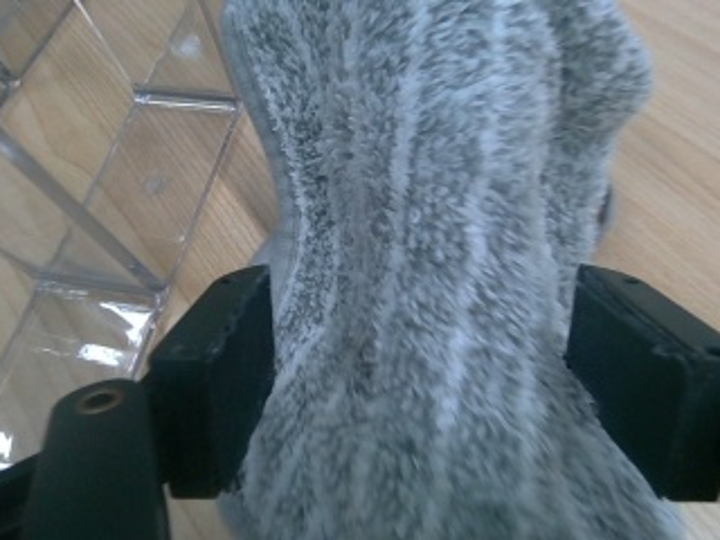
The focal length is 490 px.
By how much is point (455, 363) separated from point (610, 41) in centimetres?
7.0

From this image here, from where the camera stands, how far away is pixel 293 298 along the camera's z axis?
0.371 ft

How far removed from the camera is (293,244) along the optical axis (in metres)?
0.118

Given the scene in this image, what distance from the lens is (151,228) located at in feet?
0.540

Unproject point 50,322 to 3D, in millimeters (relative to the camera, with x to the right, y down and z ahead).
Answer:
(-94, 16, 152)

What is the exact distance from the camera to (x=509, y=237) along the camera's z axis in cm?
9.1

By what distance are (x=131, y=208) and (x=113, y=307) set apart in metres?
0.037

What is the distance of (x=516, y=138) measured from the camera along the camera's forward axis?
97 mm

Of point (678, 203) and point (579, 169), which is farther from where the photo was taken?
point (678, 203)

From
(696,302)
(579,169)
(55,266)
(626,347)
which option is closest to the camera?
(626,347)

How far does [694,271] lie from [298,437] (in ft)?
0.410

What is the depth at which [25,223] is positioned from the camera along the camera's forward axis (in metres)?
0.170

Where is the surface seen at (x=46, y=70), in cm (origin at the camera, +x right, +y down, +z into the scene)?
(-12.9, -8.2, 20.6)

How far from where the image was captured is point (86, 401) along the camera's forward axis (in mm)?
62

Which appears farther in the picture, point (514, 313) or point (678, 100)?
point (678, 100)

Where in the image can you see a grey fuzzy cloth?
(433,226)

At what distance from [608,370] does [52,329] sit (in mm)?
152

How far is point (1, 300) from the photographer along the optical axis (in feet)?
0.517
